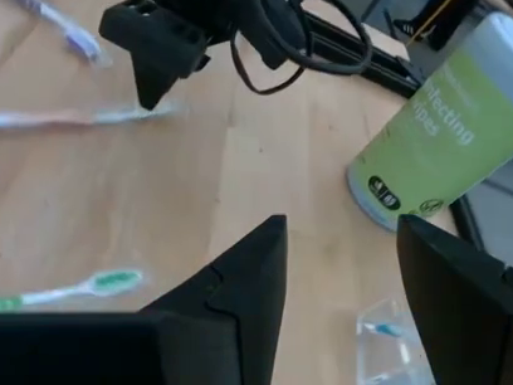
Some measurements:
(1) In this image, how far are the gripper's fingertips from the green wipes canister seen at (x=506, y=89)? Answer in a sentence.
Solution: The green wipes canister seen at (x=506, y=89) lies roughly 25.9 centimeters from the fingertips.
